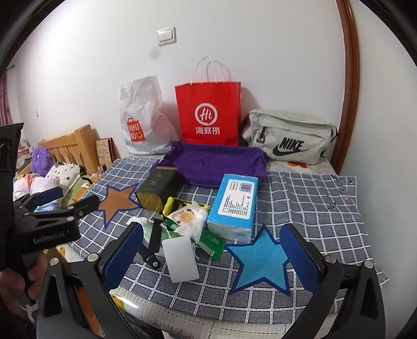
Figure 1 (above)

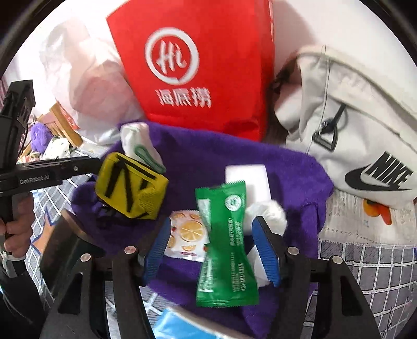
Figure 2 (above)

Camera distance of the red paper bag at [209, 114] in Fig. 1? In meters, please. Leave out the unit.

0.553

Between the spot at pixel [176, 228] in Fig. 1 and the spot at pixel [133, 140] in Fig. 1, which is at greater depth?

spot at pixel [133, 140] in Fig. 1

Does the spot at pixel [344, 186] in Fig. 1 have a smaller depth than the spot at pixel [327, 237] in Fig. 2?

No.

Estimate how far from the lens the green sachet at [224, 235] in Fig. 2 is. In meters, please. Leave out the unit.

0.143

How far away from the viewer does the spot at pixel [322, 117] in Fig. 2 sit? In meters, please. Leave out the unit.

0.151

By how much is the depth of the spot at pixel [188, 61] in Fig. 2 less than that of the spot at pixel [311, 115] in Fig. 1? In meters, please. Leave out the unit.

0.394

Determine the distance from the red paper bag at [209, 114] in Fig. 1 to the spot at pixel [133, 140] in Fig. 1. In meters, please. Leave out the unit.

0.330

